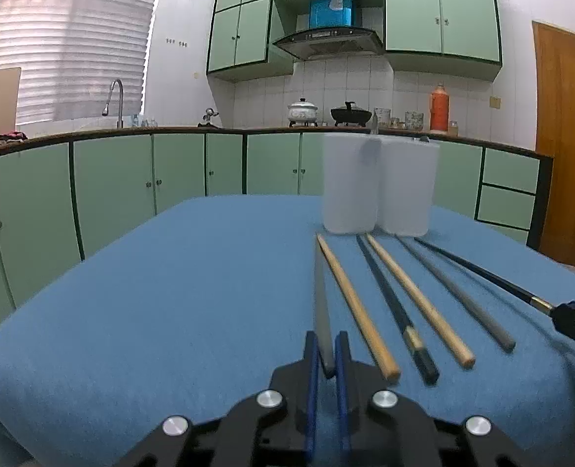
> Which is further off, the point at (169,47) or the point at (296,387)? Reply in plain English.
Comparing the point at (296,387) and the point at (169,47), the more distant object is the point at (169,47).
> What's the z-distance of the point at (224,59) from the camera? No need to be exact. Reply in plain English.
The distance between the lens and the point at (224,59) is 235 cm.
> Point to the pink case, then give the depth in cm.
I can't tell, because I don't see any pink case.
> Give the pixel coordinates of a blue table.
(167,299)
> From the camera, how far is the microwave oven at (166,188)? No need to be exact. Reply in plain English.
I'd need a view that shows the microwave oven, and this one doesn't.
